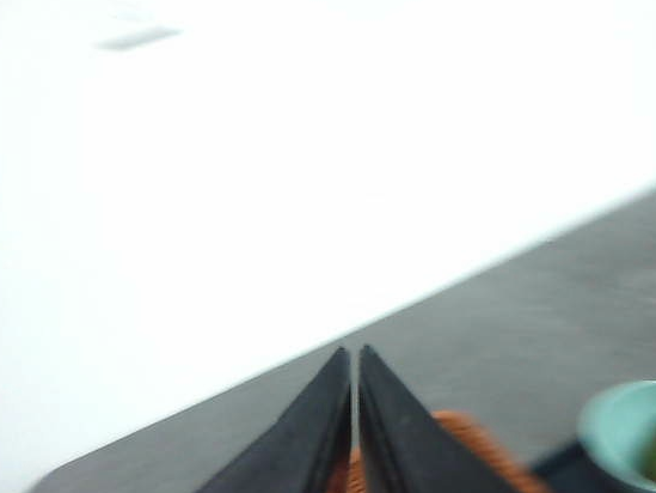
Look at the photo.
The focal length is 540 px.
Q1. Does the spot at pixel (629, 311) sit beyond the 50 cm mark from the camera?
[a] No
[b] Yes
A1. b

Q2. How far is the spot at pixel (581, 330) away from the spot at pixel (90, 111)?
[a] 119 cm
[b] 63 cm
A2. b

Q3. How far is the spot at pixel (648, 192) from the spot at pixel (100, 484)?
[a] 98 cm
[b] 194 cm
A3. a

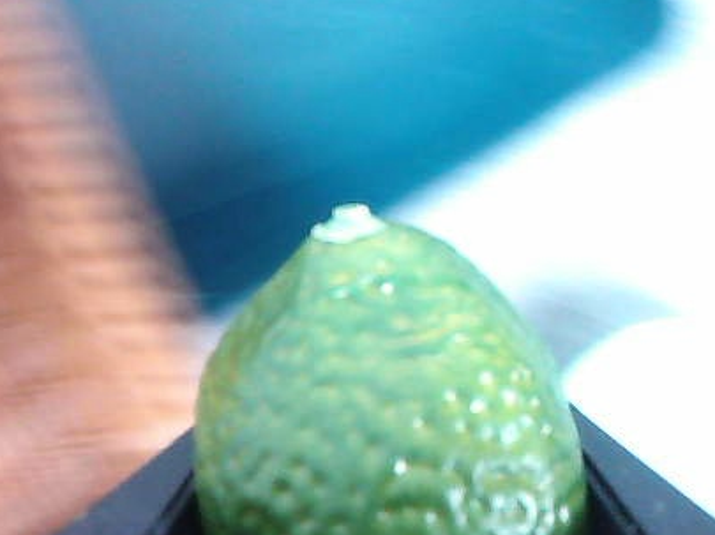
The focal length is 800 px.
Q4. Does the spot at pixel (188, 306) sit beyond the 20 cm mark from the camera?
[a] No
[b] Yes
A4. b

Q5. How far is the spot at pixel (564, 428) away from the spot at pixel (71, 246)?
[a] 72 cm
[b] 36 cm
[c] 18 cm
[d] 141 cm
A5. c

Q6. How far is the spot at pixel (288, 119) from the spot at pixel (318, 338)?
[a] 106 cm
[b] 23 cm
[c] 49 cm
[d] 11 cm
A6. b

